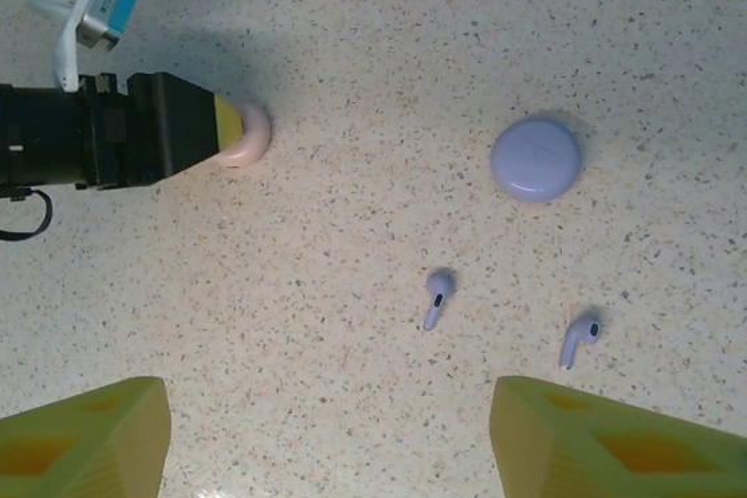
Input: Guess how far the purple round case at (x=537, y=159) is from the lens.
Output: around 11.6 in
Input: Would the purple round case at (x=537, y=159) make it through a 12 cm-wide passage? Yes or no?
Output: yes
